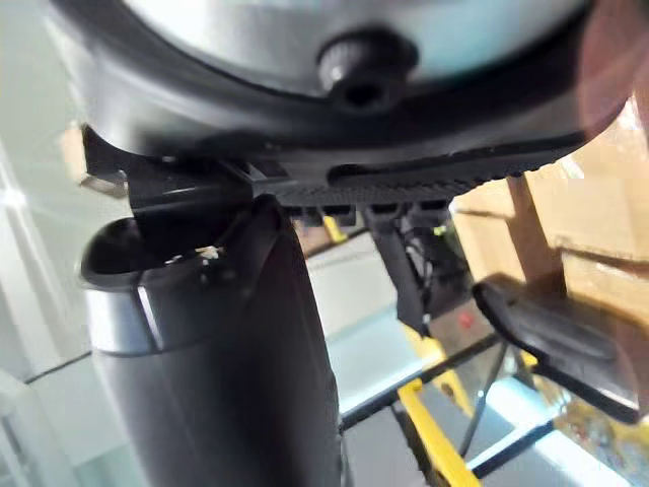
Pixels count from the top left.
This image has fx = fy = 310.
Depth of point 492,255 minus depth of point 556,72 (inches)? Leave out the unit.

19.8

So how far away from us is point 492,258 in this picture (inches)? Leave out the unit.

22.1

depth of point 181,221
Use inches. Leave out the unit.

3.1

Tell me the distance between the camera and point 288,337. Use inches. Leave out the unit.

3.1

How far back from the lens is point 556,198 (inches)? Leave out the unit.

15.1

What is the distance between point 492,255 and point 556,72, measured point to point (inches)? Leave out the unit.

22.3

camera to point 239,451 distance pls
Use inches. Leave out the unit.

2.6

